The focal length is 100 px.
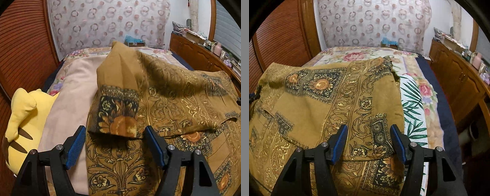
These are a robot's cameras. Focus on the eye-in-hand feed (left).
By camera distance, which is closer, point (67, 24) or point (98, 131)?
point (98, 131)

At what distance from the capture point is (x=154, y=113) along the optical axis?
0.133m

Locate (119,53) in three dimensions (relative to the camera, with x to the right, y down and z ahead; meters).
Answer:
(-0.001, -0.064, 0.132)

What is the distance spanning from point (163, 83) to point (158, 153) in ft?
0.379

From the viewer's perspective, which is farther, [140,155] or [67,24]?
[67,24]

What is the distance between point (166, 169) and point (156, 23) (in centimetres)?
212.3

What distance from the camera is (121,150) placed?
0.320ft

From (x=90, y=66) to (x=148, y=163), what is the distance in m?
0.194

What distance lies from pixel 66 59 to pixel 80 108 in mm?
1008

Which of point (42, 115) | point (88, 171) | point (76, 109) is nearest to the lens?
point (88, 171)

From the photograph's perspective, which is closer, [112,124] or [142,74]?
[112,124]

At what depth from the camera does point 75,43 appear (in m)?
1.495

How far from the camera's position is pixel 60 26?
1.206 meters

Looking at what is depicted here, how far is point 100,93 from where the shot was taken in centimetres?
10.1

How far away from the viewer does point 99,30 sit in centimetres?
143.4

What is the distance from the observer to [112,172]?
0.263ft

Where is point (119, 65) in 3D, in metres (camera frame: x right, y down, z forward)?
(-0.001, -0.039, 0.118)

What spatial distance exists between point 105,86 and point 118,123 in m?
0.039

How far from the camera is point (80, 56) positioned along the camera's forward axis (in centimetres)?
93.1

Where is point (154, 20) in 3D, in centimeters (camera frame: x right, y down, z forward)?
(66.3, -145.4, 138.6)

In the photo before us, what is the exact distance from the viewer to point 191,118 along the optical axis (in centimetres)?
13.2

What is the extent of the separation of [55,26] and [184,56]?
93.68 inches

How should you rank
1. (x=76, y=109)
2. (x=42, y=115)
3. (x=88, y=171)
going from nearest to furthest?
1. (x=88, y=171)
2. (x=76, y=109)
3. (x=42, y=115)
